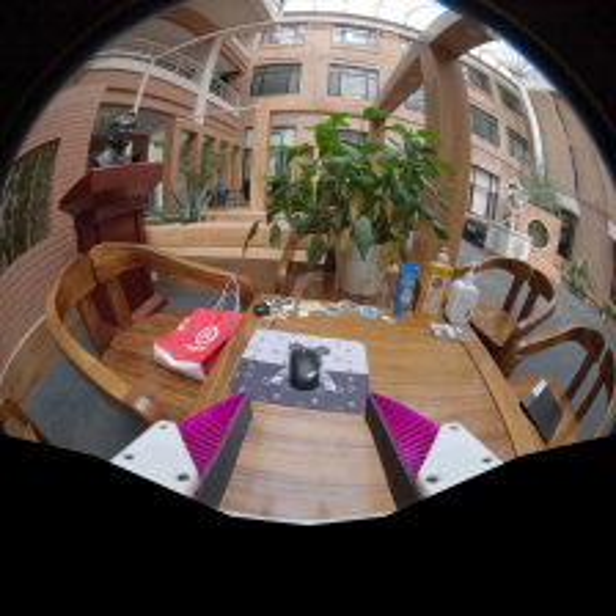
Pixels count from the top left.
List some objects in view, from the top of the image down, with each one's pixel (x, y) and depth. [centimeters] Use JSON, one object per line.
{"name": "wooden chair", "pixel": [287, 270], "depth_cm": 102.8}
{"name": "blue tube", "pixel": [408, 273], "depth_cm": 61.1}
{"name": "orange bottle", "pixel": [435, 281], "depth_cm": 59.6}
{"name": "white pump bottle", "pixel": [463, 295], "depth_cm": 60.6}
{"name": "black computer mouse", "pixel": [262, 309], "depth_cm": 62.0}
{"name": "small sticker", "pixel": [369, 312], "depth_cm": 68.8}
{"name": "red paper bag", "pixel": [193, 347], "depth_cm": 68.0}
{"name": "black computer mouse", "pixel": [303, 364], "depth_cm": 43.2}
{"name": "wooden chair", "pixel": [127, 372], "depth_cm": 58.3}
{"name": "gray mouse pad", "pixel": [259, 372], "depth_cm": 44.0}

